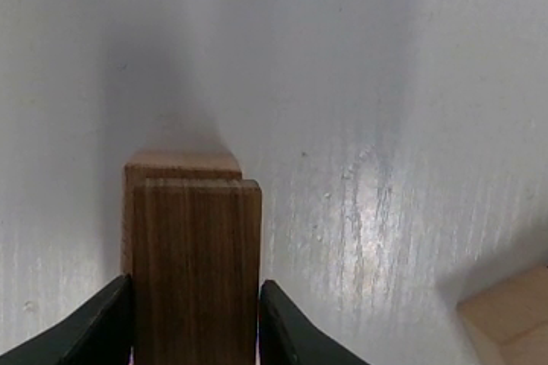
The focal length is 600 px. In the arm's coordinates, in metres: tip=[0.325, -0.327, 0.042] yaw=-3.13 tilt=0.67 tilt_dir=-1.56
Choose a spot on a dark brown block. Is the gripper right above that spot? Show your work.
Dark brown block: pixel (197, 234)
Where the gripper would land: (193, 291)
Gap right in the image: about 0.001 m
Gap up in the image: about 0.017 m
Image right, in the arm's axes = (cos(yaw), sin(yaw)) = (cos(-3.13), sin(-3.13)) = (-1.000, -0.012)
Image up, in the arm's axes = (-sin(yaw), cos(yaw)) = (0.012, -1.000)
Move = gap right * image right + gap up * image up = 0.001 * (-1.000, -0.012) + 0.017 * (0.012, -1.000) = (-0.001, -0.017) m
Target = tip + move = (0.325, -0.327) + (-0.001, -0.017) = (0.324, -0.344) m
Length of the move = sqrt((-0.001)^2 + (-0.017)^2) = 0.017 m
Lined up (within 0.02 m)? 0.017 < 0.02, so yes
